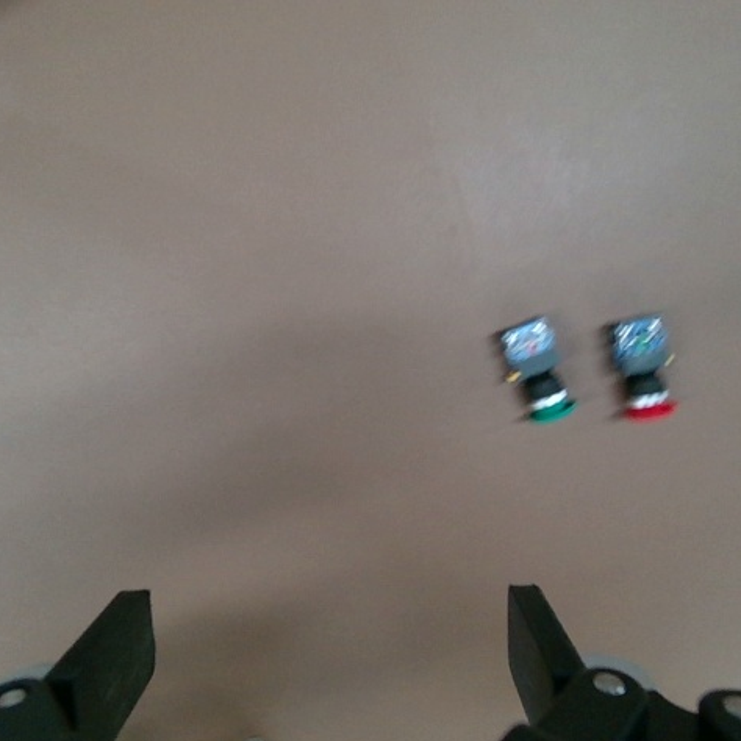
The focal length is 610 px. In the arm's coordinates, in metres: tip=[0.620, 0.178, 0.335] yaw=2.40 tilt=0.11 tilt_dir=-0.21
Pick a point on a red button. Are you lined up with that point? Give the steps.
Red button: at (641, 377)
Going straight down, the gripper lands at: (392, 379)
Error right in the picture: about 0.192 m
Error up in the picture: about 0.005 m
Picture right, in the arm's axes = (cos(yaw), sin(yaw)) = (cos(2.40), sin(2.40)) = (-0.737, 0.675)
Picture up, in the arm's axes = (-sin(yaw), cos(yaw)) = (-0.675, -0.737)
Move = error right * picture right + error up * picture up = 0.192 * (-0.737, 0.675) + 0.005 * (-0.675, -0.737) = (-0.145, 0.126) m
Target = tip + move = (0.620, 0.178) + (-0.145, 0.126) = (0.475, 0.304) m
Length of the move = sqrt((-0.145)^2 + 0.126^2) = 0.192 m
Lined up (within 0.02 m)? 0.192 >= 0.02, so no
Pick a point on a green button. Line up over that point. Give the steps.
Green button: at (540, 377)
Going straight down, the gripper lands at: (392, 379)
Error right in the picture: about 0.116 m
Error up in the picture: about 0.006 m
Picture right, in the arm's axes = (cos(yaw), sin(yaw)) = (cos(2.40), sin(2.40)) = (-0.737, 0.675)
Picture up, in the arm's axes = (-sin(yaw), cos(yaw)) = (-0.675, -0.737)
Move = error right * picture right + error up * picture up = 0.116 * (-0.737, 0.675) + 0.006 * (-0.675, -0.737) = (-0.090, 0.074) m
Target = tip + move = (0.620, 0.178) + (-0.090, 0.074) = (0.530, 0.252) m
Length of the move = sqrt((-0.090)^2 + 0.074^2) = 0.117 m
Already lined up (within 0.02 m)? 0.117 >= 0.02, so no
